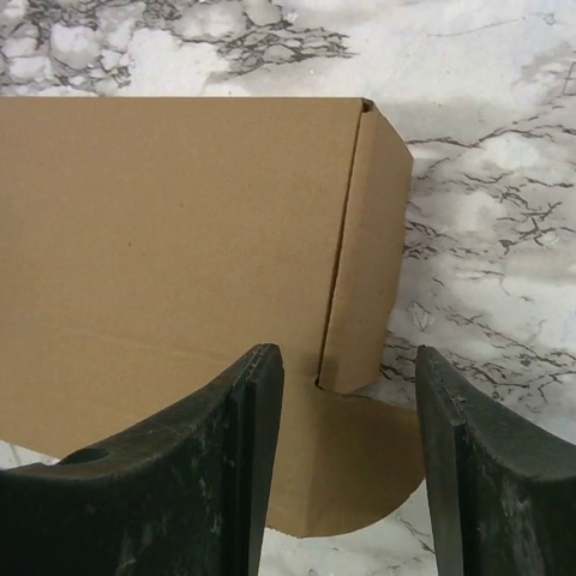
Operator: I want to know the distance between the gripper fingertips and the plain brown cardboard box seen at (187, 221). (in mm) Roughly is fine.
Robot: That's about 77 millimeters.
